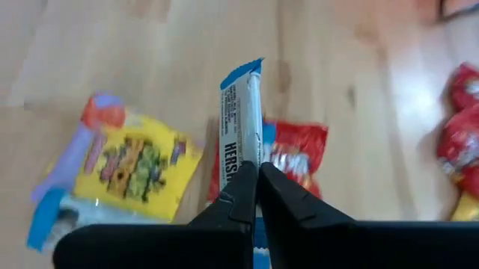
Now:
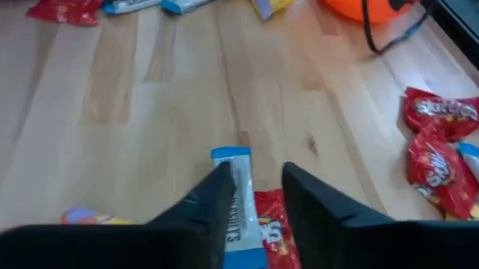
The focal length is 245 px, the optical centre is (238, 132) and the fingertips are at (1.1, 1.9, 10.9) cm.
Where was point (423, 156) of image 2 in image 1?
[459, 134]
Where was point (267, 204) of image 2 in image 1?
[298, 136]
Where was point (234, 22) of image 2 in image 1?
out of view
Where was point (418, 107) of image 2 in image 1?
[468, 86]
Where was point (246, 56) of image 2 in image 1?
out of view
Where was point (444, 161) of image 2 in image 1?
[477, 144]
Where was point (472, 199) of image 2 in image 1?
out of view
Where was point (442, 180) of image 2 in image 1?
[471, 161]
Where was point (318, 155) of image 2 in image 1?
[355, 107]
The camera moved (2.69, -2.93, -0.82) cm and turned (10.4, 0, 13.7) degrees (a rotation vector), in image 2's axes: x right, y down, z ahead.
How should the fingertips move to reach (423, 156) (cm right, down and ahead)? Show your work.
In image 1: (459, 134)
Lens distortion: small
With the camera's turn undone = (459, 134) rotated by (-10.4, 0, -13.7) degrees = (458, 126)
Disparity in x = 458 - 423 = 35 px
Pixels from centre = 458 - 238 = 220 px
Depth = (focal length * move right - pixels from centre * move ahead) / disparity = (245 * 2.69 - 220 * (-0.82)) / 35 = (659.05 - (-180.4)) / 35 = 839.45 / 35 = 24.0 cm
Right of the camera ~ 18.4 cm
Down from the camera ~ 2.4 cm
From the fingertips = (right, down, depth) - fingertips = (18.4, 2.4, 24.0) - (1.1, 1.9, 10.9) = (17.3, 0.5, 13.1) cm
If I closed now, would that point be between the fingertips? no
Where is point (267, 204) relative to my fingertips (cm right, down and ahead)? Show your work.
In image 1: (298, 136)
Lens distortion: small
With the camera's turn undone = (298, 136) rotated by (-10.4, 0, -13.7) degrees = (303, 166)
Disparity in y = 166 - 204 = -38 px
Pixels from centre = 166 - 132 = 34 px
Depth = (focal length * move down - pixels from centre * move ahead) / disparity = (245 * (-2.93) - 34 * (-0.82)) / (-38) = (-717.85 - (-27.88)) / (-38) = -689.97 / (-38) = 18.2 cm
Right of the camera = (x - centre x) * depth / focal length = (267 - 238) * 18.2 / 245 = 2.2 cm
Down from the camera = (y - centre y) * depth / focal length = (204 - 132) * 18.2 / 245 = 5.3 cm
From the fingertips = (right, down, depth) - fingertips = (2.2, 5.3, 18.2) - (1.1, 1.9, 10.9) = (1.1, 3.4, 7.3) cm
If I closed now, would that point be between the fingertips? no
